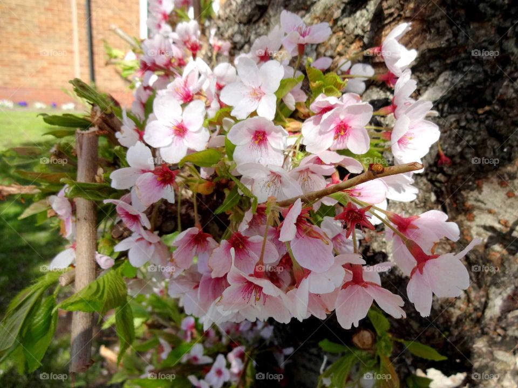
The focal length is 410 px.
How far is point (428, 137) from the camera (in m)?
0.223
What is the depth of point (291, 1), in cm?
35.1
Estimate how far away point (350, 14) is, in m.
0.316
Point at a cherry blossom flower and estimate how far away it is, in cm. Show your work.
Location: (436, 276)
Edges: (409, 299), (480, 240)
Size in pixels = sqrt((480 - 409)^2 + (299 - 240)^2) = 92 px
Real size ≈ 4.5 cm
Distance = focal length * real size / size in pixels = 410 * 4.5 / 92 = 20.1 cm
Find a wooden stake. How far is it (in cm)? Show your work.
Location: (84, 250)
Edges: (80, 371), (90, 130)
Size in pixels = sqrt((90 - 80)^2 + (371 - 130)^2) = 241 px
Real size ≈ 15.0 cm
Distance = focal length * real size / size in pixels = 410 * 15.0 / 241 = 25.5 cm
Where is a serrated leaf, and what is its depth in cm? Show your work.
Location: (98, 295)
Edges: (58, 307), (125, 284)
Size in pixels = sqrt((125 - 58)^2 + (307 - 284)^2) = 71 px
Real size ≈ 4.1 cm
Distance = focal length * real size / size in pixels = 410 * 4.1 / 71 = 23.7 cm
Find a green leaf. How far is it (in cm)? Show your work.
Location: (39, 333)
Edges: (28, 371), (50, 295)
Size in pixels = sqrt((50 - 28)^2 + (371 - 295)^2) = 79 px
Real size ≈ 5.0 cm
Distance = focal length * real size / size in pixels = 410 * 5.0 / 79 = 25.9 cm
